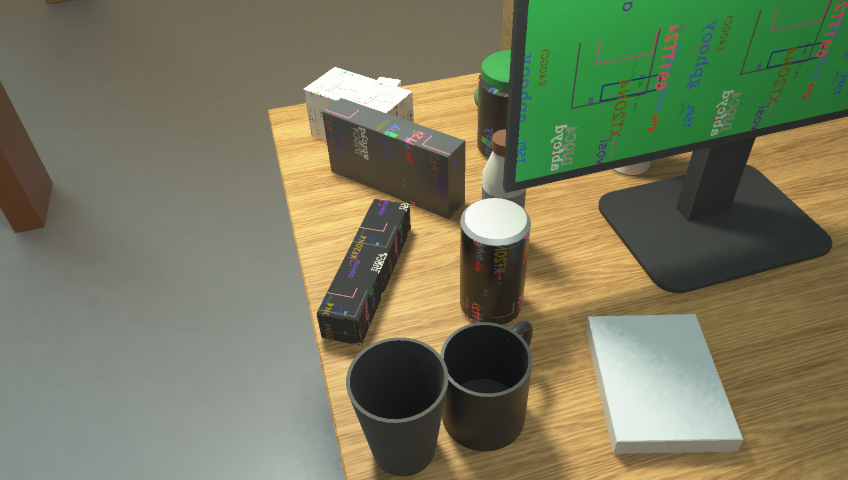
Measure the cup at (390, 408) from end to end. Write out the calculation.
Actual size ≈ 11.2 cm
Edge pixels: (380, 467), (404, 338)
Size in the image = √((404 − 380)² + (467 − 338)²) = 131 px
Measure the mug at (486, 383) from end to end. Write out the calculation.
Actual size ≈ 11.1 cm
Edge pixels: (485, 322), (489, 450)
Size in the image = √((489 − 485)² + (450 − 322)²) = 128 px
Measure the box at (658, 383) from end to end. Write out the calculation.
Actual size ≈ 11.1 cm
Edge pixels: (598, 385), (721, 382)
Size in the image = √((721 − 598)² + (385 − 382)²) = 123 px
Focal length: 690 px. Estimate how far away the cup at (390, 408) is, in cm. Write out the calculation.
Depth = focal length × actual size ÷ size in the image = 690 × 11.2 ÷ 131 = 59.0 cm
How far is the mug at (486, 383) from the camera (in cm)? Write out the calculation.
Depth = focal length × actual size ÷ size in the image = 690 × 11.1 ÷ 128 = 59.8 cm
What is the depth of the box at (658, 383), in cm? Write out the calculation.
Depth = focal length × actual size ÷ size in the image = 690 × 11.1 ÷ 123 = 62.3 cm
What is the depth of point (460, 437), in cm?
59.9
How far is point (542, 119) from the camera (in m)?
0.619
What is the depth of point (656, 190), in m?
0.838
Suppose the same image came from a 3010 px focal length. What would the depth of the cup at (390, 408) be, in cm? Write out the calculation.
Depth = focal length × actual size ÷ size in the image = 3010 × 11.2 ÷ 131 = 257.3 cm
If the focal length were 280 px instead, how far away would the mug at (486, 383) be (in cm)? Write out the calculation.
Depth = focal length × actual size ÷ size in the image = 280 × 11.1 ÷ 128 = 24.3 cm
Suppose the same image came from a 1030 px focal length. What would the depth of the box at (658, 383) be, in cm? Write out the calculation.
Depth = focal length × actual size ÷ size in the image = 1030 × 11.1 ÷ 123 = 93.0 cm
